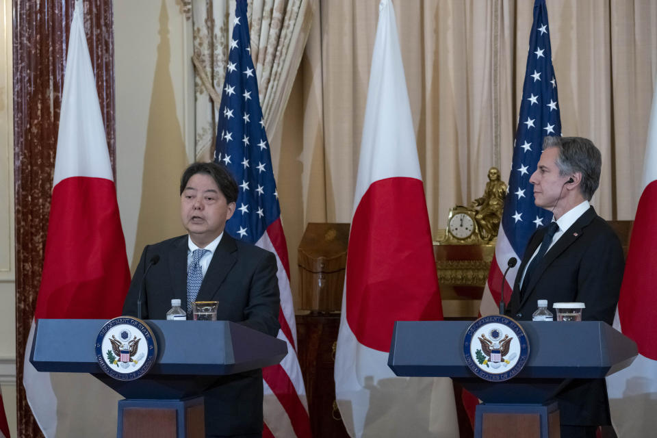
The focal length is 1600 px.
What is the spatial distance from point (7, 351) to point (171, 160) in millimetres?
1609

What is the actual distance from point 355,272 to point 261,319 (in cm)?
251

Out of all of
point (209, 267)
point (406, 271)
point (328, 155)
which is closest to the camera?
point (209, 267)

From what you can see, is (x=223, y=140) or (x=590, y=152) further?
(x=223, y=140)

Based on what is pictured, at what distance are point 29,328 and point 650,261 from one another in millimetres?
3447

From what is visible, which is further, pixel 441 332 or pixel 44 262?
pixel 44 262

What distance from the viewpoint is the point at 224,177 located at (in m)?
5.59

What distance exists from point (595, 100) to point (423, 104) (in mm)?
1167

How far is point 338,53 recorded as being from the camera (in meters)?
10.7

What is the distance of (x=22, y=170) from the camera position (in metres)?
8.54

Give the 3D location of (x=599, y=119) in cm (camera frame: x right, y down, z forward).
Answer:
(171, -63, 1009)

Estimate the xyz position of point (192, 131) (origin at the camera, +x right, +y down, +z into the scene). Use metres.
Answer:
(-0.89, -0.57, 10.48)

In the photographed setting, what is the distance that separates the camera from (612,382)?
666cm

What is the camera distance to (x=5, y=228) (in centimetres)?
1005

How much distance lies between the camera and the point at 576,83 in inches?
402

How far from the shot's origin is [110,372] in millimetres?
4133

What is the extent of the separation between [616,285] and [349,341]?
8.32 feet

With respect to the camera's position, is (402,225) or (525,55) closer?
(402,225)

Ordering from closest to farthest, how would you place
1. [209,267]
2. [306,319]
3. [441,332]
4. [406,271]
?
[441,332]
[209,267]
[406,271]
[306,319]

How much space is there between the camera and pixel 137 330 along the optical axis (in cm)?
412

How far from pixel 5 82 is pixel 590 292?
5856 millimetres

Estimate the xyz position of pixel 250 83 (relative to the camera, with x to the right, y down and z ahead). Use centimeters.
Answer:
(-41, -72, 846)

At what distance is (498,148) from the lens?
10.3 metres
